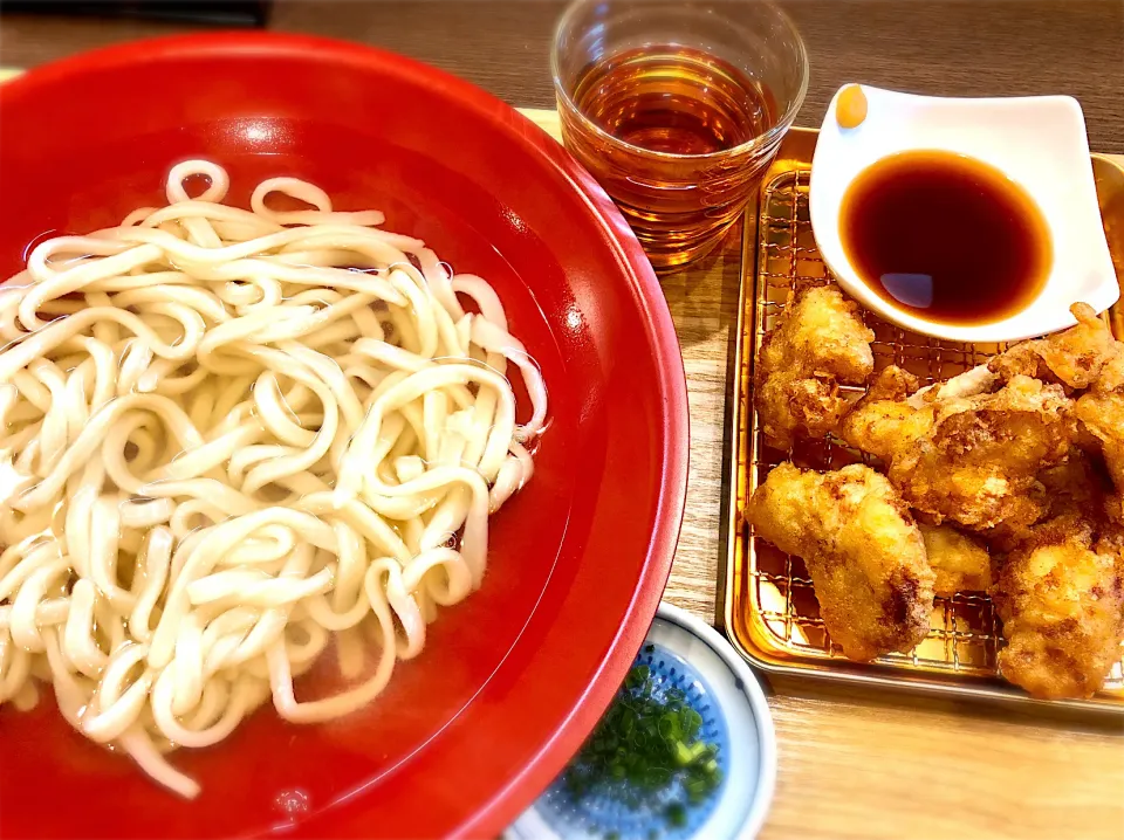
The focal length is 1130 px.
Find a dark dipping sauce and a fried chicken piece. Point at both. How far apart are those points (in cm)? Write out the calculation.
Dark dipping sauce: at (945, 238), depth: about 36.0 cm
Fried chicken piece: at (965, 443), depth: about 30.4 cm
Gap across the image: about 6.6 cm
Depth gap = 36.0 - 30.4 = 5.6 cm
Straight-line distance = sqrt(gap across the image^2 + depth gap^2) = sqrt(6.6^2 + 5.6^2) = 8.7 cm
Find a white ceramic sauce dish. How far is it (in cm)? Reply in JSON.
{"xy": [996, 144], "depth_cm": 36.8}
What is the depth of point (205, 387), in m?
0.310
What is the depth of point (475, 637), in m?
0.286
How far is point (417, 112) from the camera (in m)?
0.316
